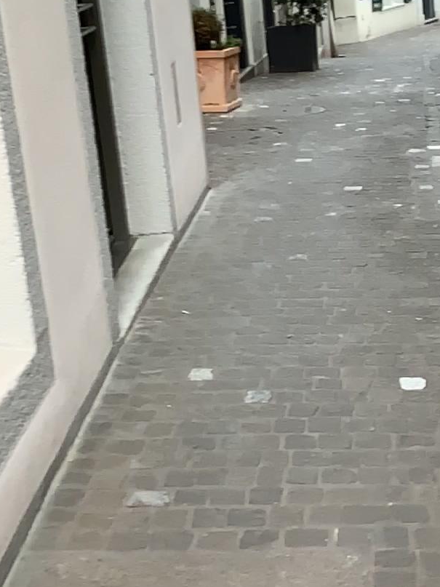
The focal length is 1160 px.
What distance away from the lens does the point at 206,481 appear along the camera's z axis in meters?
3.17

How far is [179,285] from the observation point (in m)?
4.93

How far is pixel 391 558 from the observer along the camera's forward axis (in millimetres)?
2726

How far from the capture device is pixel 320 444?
3344 mm

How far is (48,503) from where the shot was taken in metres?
3.12

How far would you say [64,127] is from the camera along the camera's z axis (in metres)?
3.58

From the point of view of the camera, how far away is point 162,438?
3469 millimetres

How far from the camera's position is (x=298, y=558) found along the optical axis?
9.03ft
